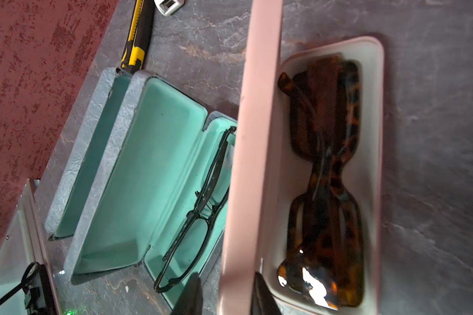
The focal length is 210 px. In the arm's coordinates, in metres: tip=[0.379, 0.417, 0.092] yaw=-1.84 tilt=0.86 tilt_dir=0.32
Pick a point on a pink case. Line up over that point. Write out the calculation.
Pink case: at (257, 206)
Where the gripper would land: (225, 287)
Error right in the picture ≈ 0.019 m
Error up in the picture ≈ 0.033 m
Picture right, in the arm's axes = (cos(yaw), sin(yaw)) = (cos(-1.84), sin(-1.84)) = (-0.266, -0.964)
Picture up, in the arm's axes = (-sin(yaw), cos(yaw)) = (0.964, -0.266)
Move = error right × picture right + error up × picture up = 0.019 × (-0.266, -0.964) + 0.033 × (0.964, -0.266) = (0.027, -0.027) m
New position = tip + move = (0.379, 0.417) + (0.027, -0.027) = (0.406, 0.390) m
Distance to move = √(0.027² + (-0.027)²) = 0.038 m
Already lined up (within 0.02 m)? 0.038 ≥ 0.02, so no
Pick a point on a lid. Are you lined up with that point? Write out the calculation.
Lid: at (263, 40)
Where the gripper would land: (225, 287)
Error right in the picture ≈ 0.025 m
Error up in the picture ≈ 0.105 m
Picture right, in the arm's axes = (cos(yaw), sin(yaw)) = (cos(-1.84), sin(-1.84)) = (-0.266, -0.964)
Picture up, in the arm's axes = (-sin(yaw), cos(yaw)) = (0.964, -0.266)
Move = error right × picture right + error up × picture up = 0.025 × (-0.266, -0.964) + 0.105 × (0.964, -0.266) = (0.095, -0.052) m
New position = tip + move = (0.379, 0.417) + (0.095, -0.052) = (0.474, 0.365) m
Distance to move = √(0.095² + (-0.052)²) = 0.108 m
Lined up (within 0.02 m)? 0.108 ≥ 0.02, so no
